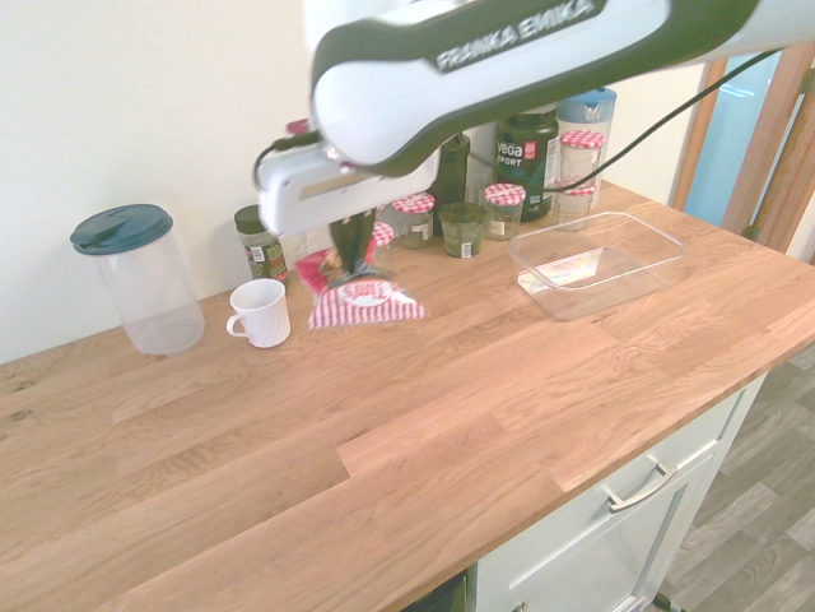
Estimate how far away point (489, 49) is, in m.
0.269
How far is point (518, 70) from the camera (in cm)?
27.1
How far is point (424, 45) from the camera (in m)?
0.285
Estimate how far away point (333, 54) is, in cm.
31.6
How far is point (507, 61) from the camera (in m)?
0.270
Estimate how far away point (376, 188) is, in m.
0.534
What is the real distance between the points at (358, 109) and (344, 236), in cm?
25.7
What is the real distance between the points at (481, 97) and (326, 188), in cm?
24.3
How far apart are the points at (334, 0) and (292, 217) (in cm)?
19.2
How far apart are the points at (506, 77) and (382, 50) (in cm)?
7.6
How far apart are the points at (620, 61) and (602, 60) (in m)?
0.009
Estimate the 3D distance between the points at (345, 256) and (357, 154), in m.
0.256
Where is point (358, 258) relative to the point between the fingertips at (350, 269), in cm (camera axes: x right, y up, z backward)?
1.2, 1.2, 2.3
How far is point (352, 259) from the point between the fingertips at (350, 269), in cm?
3.1
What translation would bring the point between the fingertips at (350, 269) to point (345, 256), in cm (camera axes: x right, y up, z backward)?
-0.2, 1.2, 3.8
